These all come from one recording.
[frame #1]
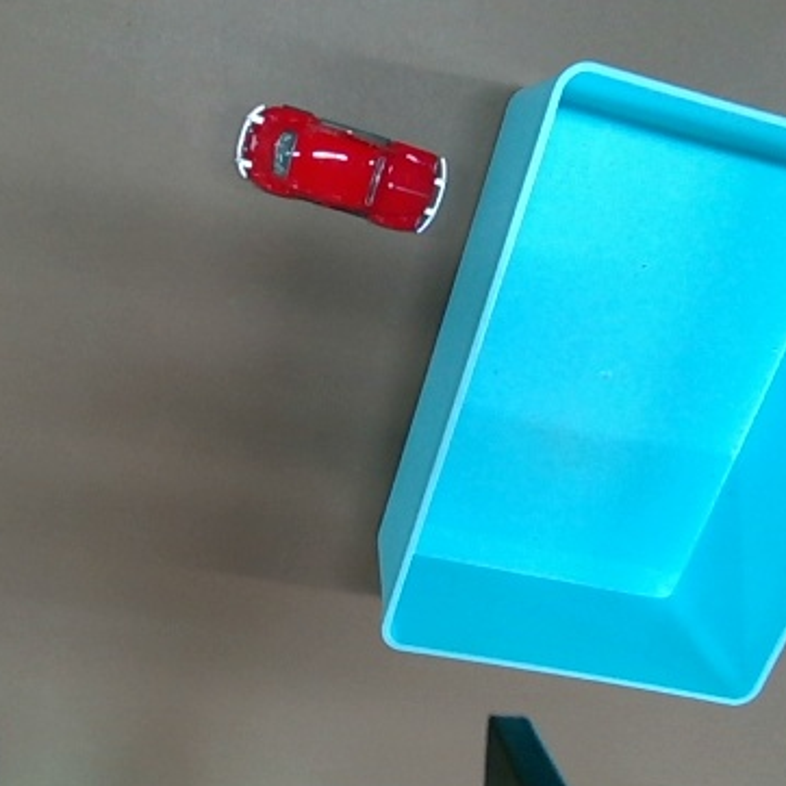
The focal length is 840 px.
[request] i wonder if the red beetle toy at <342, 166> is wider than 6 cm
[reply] No.
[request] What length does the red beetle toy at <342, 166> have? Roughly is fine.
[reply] 12 cm.
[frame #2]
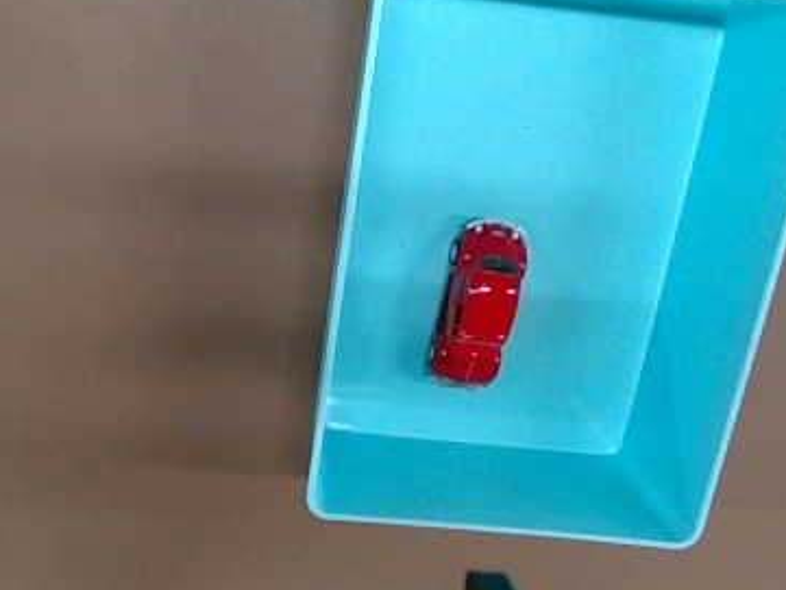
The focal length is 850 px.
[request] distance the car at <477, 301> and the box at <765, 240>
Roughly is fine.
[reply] 16 cm.
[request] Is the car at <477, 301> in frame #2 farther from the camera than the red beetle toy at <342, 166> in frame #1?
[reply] Yes.
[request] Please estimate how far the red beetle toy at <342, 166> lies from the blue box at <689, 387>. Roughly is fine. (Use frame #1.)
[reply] 27 cm.
